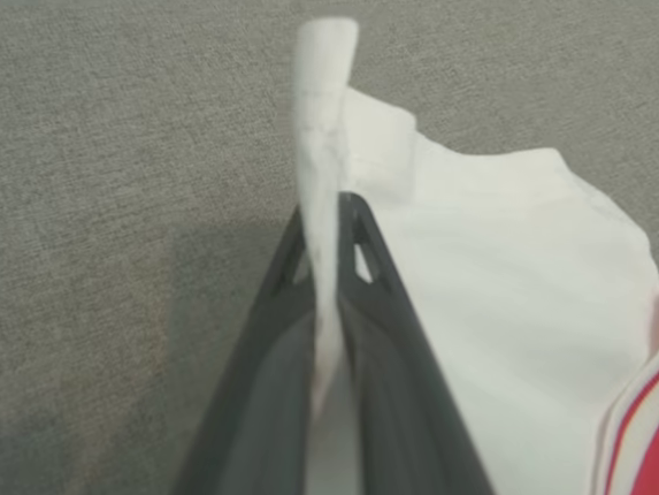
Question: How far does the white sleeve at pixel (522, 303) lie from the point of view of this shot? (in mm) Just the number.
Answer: 178

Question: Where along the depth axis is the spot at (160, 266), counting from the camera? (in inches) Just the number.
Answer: 6.3

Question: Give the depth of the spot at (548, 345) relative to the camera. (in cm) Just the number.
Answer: 17.8

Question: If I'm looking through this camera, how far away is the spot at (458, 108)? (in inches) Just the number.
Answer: 8.8

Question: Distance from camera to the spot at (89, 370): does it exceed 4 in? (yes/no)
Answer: yes

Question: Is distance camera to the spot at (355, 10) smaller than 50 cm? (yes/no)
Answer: yes

